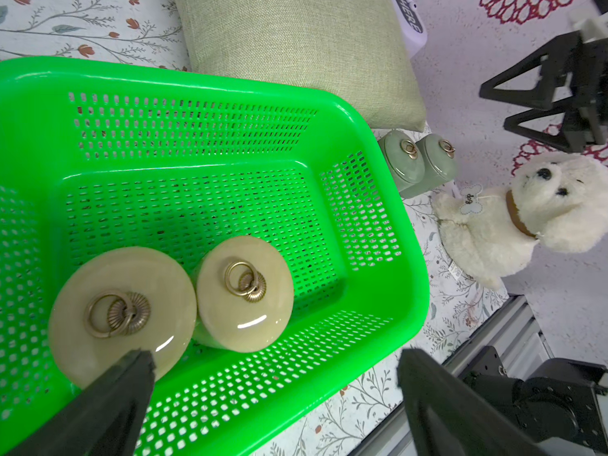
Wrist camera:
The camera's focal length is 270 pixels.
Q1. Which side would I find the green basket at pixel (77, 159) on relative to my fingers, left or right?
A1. left

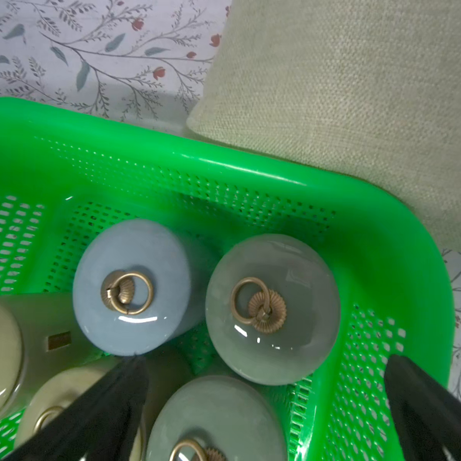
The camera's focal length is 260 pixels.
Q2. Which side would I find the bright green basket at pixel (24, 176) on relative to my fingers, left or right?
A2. left

